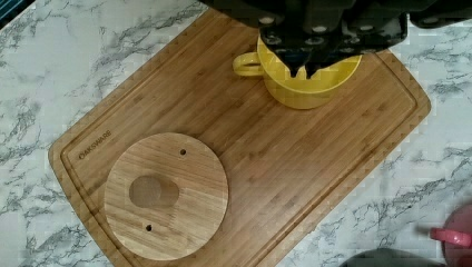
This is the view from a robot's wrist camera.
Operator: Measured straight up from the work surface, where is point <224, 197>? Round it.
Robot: Its height is 4 cm.
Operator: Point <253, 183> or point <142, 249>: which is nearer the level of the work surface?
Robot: Point <253, 183> is lower.
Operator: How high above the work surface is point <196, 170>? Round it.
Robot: Its height is 4 cm.
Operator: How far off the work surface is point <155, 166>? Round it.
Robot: Its height is 4 cm.
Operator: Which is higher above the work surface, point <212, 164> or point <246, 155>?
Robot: Point <212, 164> is higher.
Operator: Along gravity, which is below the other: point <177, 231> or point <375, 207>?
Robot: It's point <375, 207>.
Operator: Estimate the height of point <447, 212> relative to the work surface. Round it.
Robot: Its height is 0 cm.
